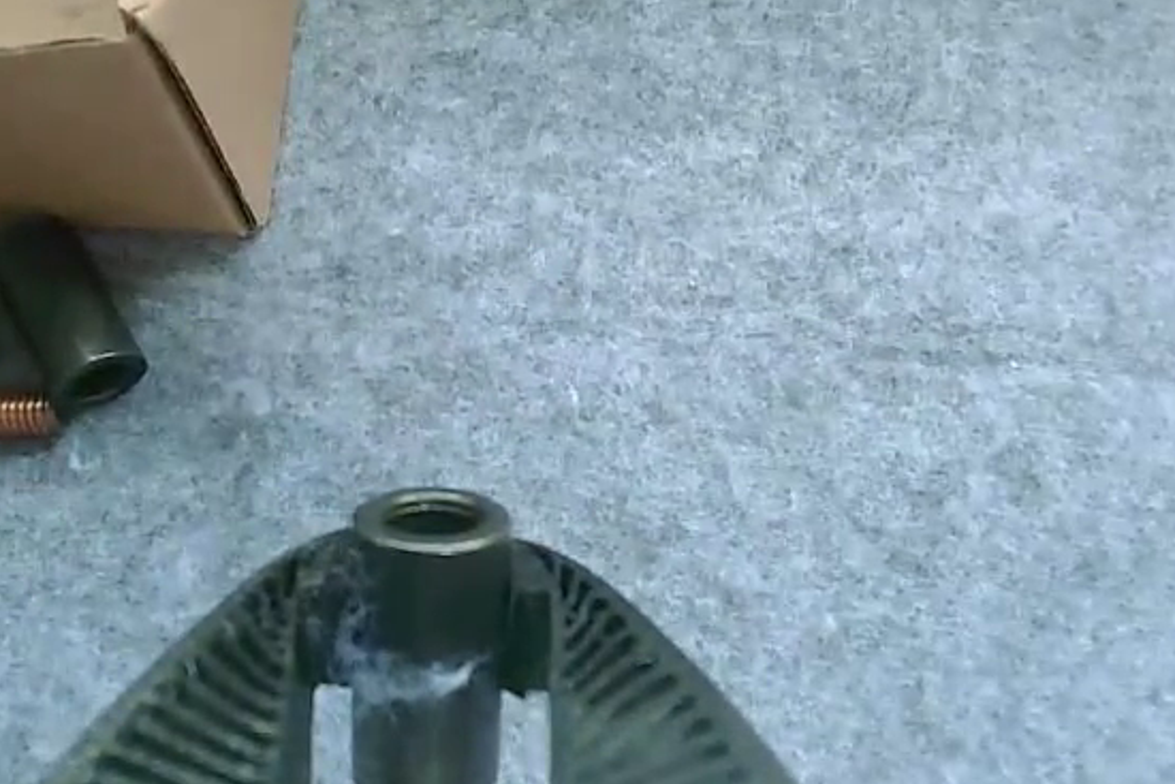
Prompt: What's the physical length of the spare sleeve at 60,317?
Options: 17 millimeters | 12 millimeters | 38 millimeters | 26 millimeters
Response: 38 millimeters

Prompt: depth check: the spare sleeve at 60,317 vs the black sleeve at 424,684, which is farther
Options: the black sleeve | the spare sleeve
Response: the spare sleeve

